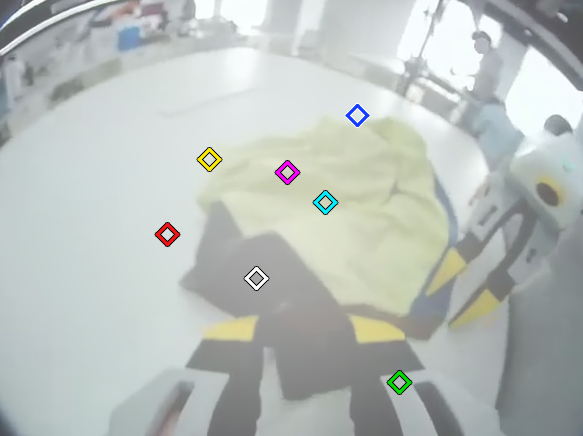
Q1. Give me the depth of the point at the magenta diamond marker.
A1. 8.0 inches.

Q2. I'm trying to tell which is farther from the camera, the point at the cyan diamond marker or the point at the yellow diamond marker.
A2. The point at the yellow diamond marker.

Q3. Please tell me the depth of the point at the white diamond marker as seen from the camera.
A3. 5.3 inches.

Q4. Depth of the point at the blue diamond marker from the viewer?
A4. 16.9 inches.

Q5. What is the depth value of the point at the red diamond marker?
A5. 7.0 inches.

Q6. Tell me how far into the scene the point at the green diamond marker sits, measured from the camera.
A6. 2.5 inches.

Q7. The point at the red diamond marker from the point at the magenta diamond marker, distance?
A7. 4.7 inches.

